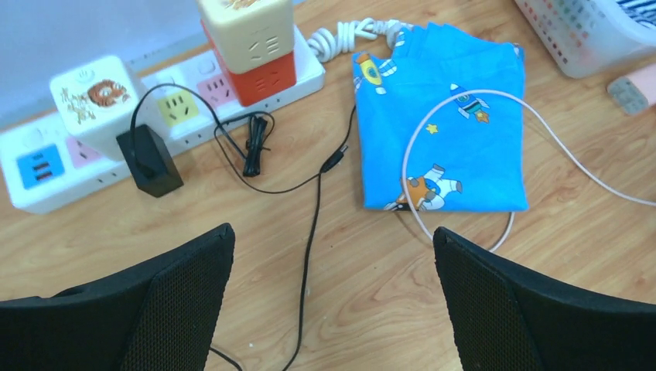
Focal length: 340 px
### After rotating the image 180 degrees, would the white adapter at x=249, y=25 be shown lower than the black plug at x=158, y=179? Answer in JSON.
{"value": "yes"}

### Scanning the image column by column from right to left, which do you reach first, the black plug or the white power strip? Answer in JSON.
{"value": "the black plug"}

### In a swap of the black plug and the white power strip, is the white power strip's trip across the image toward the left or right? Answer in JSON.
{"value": "right"}

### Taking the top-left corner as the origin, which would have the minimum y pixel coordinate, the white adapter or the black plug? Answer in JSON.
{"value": "the white adapter"}

